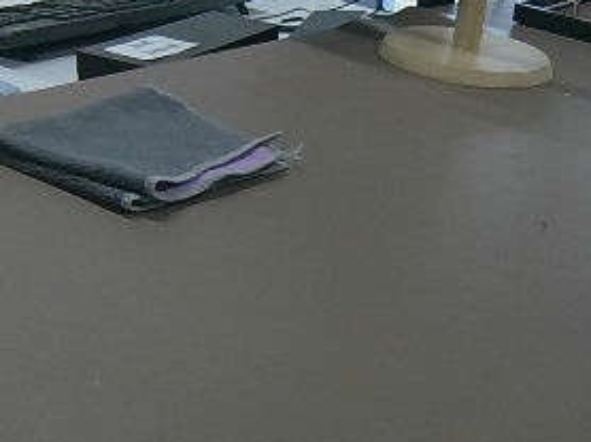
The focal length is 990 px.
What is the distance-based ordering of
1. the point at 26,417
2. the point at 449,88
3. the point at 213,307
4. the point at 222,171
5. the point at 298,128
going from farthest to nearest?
1. the point at 449,88
2. the point at 298,128
3. the point at 222,171
4. the point at 213,307
5. the point at 26,417

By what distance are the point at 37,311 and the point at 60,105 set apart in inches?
10.51

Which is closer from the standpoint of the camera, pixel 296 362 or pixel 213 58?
pixel 296 362

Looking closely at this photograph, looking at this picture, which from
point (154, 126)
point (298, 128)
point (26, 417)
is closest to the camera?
point (26, 417)

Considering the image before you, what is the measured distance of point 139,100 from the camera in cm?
63.5

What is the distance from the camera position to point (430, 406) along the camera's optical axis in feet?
1.210

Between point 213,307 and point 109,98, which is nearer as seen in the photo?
point 213,307

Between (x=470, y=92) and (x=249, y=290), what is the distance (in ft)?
1.255

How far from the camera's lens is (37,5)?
1.243 m

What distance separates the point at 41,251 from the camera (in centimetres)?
47.3

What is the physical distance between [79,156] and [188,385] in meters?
0.209

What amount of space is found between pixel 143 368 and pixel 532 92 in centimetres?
49.8

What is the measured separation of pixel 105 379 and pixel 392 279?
15.0 cm

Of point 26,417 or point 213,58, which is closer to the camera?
point 26,417

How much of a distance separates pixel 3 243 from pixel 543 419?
0.853 ft

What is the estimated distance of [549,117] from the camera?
725mm

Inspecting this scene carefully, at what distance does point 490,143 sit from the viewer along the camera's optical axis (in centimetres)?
66.3

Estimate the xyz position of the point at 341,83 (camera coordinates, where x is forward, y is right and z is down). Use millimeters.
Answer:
(761, 35, -102)

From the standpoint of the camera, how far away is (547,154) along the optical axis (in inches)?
25.71

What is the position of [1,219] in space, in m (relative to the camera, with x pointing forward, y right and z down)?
(0.501, -0.139, 0.001)

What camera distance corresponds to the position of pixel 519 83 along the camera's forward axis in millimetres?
798

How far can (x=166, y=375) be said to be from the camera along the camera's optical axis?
0.381 m

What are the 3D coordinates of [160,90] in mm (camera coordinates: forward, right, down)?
(653, -83, -81)
